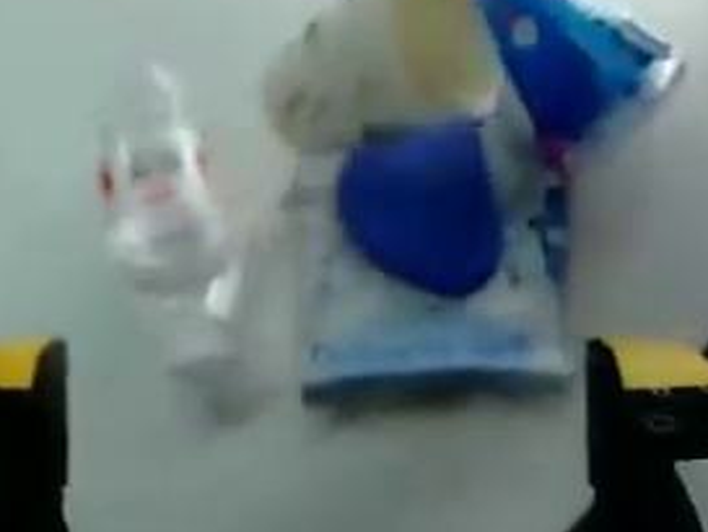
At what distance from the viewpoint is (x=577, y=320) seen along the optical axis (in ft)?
0.760

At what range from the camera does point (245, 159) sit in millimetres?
296

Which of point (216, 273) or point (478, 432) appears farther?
point (216, 273)

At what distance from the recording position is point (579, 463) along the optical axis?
7.82 inches

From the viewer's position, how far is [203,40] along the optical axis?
362 millimetres

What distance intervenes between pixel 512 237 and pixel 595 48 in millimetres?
113

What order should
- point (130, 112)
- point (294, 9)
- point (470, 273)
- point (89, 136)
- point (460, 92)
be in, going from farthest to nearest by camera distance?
point (294, 9) > point (89, 136) > point (130, 112) > point (470, 273) > point (460, 92)

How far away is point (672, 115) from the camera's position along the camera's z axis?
291 millimetres

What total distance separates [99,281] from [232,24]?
22.3 centimetres

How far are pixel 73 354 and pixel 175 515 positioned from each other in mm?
91

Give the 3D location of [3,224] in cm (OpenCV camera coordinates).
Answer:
(-20.5, -1.2, 27.9)

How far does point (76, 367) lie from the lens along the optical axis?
233 millimetres

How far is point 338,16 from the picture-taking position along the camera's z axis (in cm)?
18.6

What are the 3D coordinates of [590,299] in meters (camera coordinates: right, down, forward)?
(0.107, 0.020, 0.237)

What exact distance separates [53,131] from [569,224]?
1.047 feet

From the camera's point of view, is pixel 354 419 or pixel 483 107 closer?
pixel 483 107

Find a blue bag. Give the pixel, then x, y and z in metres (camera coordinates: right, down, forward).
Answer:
(582, 50), at (0.122, -0.106, 0.255)

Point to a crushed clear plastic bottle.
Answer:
(172, 237)

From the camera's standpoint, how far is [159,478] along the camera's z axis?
0.675 feet

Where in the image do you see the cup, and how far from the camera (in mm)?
(366, 45), 175 mm
